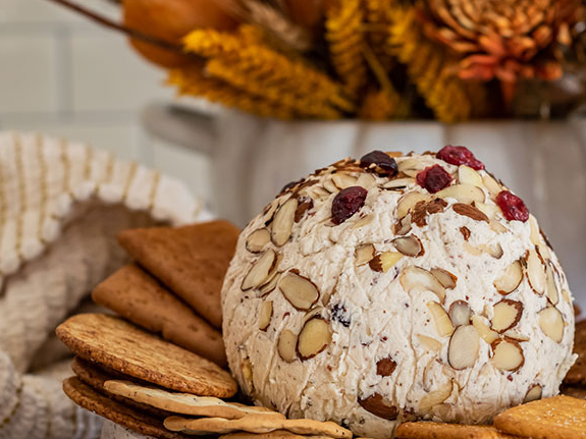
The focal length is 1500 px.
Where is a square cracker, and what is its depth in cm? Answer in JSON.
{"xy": [574, 425], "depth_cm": 46.4}
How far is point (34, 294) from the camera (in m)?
0.621
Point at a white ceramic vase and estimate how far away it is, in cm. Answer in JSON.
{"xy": [515, 153], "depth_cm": 67.0}
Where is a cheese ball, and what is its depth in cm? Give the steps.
Location: (396, 296)
Endpoints: (222, 299), (568, 293)
Apparent size = √((568 - 222)² + (299 - 293)²) = 346 px
Physical size ≈ 11.3 cm
Distance from the camera = focal length × physical size / apparent size = 1500 × 11.3 / 346 = 49.0 cm
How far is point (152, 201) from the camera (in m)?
0.642
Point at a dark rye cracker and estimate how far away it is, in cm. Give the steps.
Location: (144, 354)
Endpoints: (60, 324), (235, 391)
Apparent size = √((235 - 60)² + (391 - 324)²) = 187 px
Physical size ≈ 6.3 cm
Distance from the camera = focal length × physical size / apparent size = 1500 × 6.3 / 187 = 50.5 cm
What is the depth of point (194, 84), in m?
0.683
